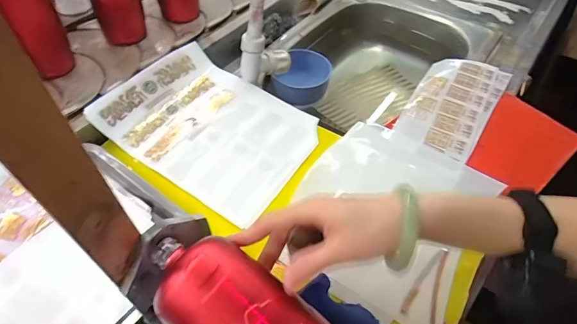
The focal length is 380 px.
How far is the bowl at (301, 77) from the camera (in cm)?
67.7
